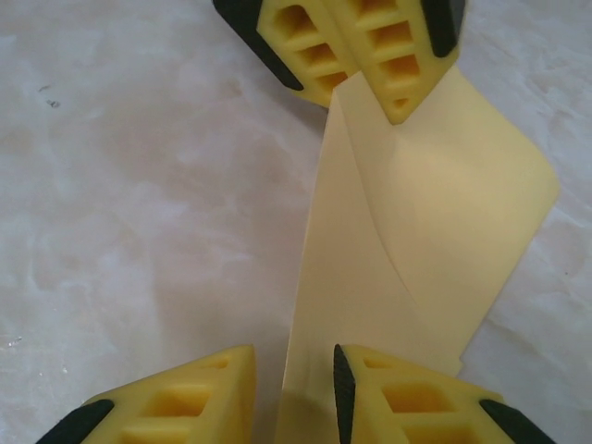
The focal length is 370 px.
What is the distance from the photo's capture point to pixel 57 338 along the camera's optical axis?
109 mm

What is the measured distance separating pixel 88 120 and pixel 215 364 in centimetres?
11.9

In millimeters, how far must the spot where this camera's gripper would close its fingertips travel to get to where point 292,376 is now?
19

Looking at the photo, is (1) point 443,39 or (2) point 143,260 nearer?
(1) point 443,39

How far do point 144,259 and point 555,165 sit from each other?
184 mm

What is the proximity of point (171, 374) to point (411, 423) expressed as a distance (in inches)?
1.84

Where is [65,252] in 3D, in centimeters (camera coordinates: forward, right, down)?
(12.1, -7.8, 0.9)

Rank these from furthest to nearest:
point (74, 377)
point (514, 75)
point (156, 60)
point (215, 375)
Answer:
1. point (514, 75)
2. point (156, 60)
3. point (74, 377)
4. point (215, 375)

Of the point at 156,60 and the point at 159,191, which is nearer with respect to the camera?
the point at 159,191

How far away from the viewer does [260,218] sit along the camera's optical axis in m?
0.136

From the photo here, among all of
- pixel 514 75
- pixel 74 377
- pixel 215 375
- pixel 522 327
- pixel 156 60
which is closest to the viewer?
pixel 215 375

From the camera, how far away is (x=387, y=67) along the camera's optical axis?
0.332ft

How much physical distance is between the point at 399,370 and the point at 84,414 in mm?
59

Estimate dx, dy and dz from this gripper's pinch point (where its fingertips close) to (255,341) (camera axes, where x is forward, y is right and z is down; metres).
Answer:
(0.023, -0.014, 0.002)

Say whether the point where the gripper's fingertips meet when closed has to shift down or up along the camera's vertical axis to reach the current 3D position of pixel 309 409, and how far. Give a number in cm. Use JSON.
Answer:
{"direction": "down", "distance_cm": 2.0}

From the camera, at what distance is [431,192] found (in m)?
0.145

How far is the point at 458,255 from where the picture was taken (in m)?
0.139

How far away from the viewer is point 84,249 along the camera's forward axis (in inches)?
4.82

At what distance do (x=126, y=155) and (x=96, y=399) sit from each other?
0.100 m

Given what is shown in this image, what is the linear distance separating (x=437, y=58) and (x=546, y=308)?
103mm

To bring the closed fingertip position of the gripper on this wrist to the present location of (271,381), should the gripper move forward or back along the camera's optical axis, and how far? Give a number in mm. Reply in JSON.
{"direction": "forward", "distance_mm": 19}

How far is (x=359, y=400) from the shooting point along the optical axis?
6.6 cm

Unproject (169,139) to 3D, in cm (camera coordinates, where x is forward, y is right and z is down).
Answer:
(14.7, -5.1, -3.5)

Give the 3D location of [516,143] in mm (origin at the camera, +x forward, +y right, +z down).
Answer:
(164, 100, -37)

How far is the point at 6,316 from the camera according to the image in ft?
0.361

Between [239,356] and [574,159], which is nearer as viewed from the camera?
[239,356]

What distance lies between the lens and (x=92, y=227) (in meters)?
0.126
